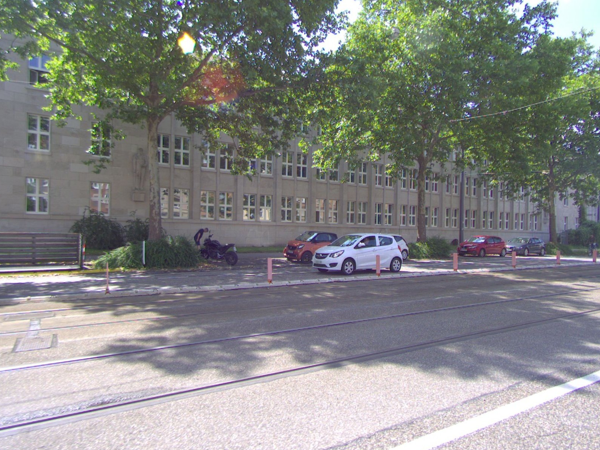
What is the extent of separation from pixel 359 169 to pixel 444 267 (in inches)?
783

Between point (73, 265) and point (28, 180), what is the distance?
453 inches

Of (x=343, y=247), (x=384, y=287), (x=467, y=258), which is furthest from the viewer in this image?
(x=467, y=258)

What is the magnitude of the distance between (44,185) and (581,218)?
56.1 metres

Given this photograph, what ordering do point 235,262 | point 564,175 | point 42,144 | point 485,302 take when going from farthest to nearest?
point 564,175 → point 42,144 → point 235,262 → point 485,302

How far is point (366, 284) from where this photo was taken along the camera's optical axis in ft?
34.8

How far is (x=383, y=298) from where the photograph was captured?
8.32 metres

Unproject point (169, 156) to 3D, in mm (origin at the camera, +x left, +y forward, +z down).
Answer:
(8904, 24782, -4493)

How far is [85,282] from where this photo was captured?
1007cm

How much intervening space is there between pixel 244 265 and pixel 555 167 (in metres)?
34.1

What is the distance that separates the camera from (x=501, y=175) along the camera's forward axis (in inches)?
1592

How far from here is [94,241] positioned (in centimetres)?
1919

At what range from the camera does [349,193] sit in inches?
1319

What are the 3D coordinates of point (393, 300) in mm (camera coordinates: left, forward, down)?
(-2015, 8098, 1571)

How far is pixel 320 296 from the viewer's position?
8411 millimetres

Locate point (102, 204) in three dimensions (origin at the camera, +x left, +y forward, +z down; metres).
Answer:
(15.09, 27.48, -1.51)

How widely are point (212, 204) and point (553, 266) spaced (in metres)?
20.3

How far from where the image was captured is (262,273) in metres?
12.5

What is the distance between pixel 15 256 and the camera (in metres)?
13.1

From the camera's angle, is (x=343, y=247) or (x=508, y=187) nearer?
(x=343, y=247)

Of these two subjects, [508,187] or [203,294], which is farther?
[508,187]

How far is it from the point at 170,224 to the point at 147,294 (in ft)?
56.8

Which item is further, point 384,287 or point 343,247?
point 343,247
